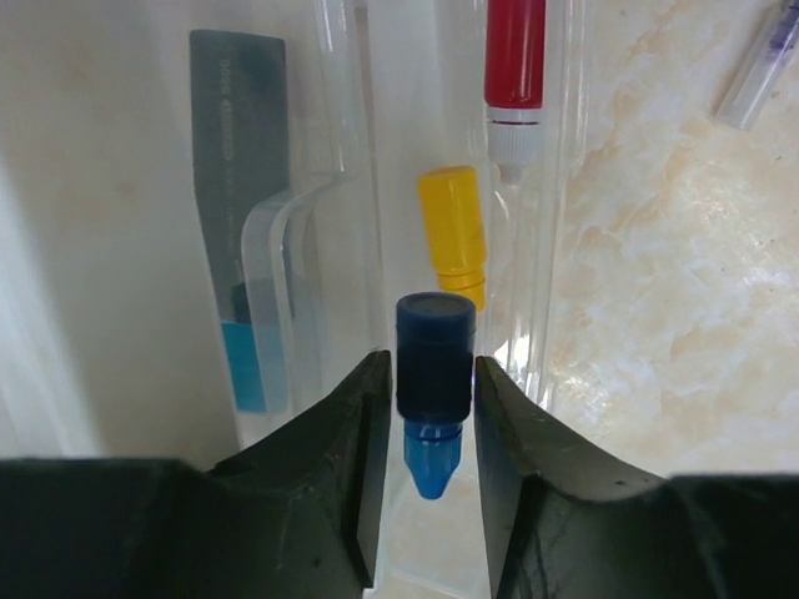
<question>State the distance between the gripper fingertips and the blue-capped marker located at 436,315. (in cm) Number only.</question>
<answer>3.1</answer>
